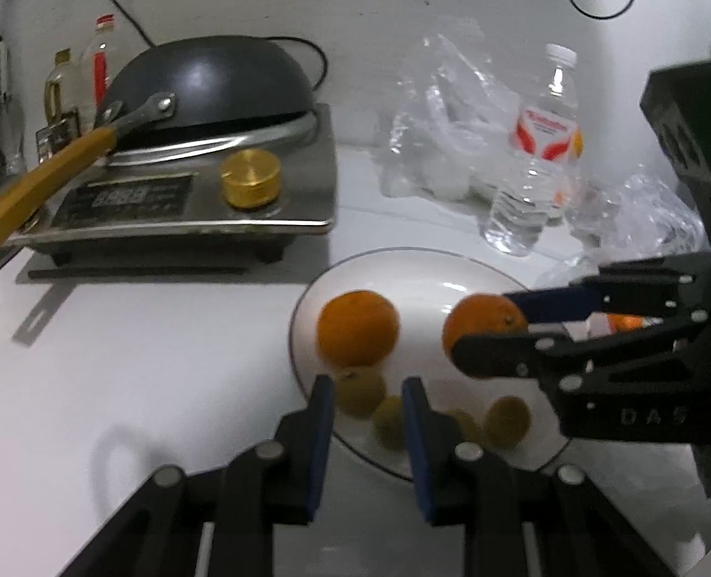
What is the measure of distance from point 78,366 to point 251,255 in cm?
16.1

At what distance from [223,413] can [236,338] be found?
2.21 inches

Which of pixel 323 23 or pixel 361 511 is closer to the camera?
pixel 361 511

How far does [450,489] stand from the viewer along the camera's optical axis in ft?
0.221

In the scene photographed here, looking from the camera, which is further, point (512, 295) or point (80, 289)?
point (80, 289)

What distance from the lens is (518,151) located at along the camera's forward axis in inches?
10.91

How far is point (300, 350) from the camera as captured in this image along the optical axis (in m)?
0.167

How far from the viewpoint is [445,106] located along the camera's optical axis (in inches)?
13.28

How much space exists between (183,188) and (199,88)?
141 millimetres

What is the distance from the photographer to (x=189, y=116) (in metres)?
0.266

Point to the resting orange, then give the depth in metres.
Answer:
[359,328], 0.166 metres

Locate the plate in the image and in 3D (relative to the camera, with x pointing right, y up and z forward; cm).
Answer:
(422,281), at (4.9, 0.5, 24.7)

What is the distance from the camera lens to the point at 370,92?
1.764ft

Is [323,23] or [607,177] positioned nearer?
[323,23]

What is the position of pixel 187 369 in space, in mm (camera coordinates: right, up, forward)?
(-103, -48, 184)

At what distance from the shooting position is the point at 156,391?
0.551ft

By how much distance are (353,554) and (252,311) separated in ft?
0.551

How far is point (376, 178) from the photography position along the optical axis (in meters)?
0.457

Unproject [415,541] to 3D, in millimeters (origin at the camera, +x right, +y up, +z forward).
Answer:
(27, -114, 121)
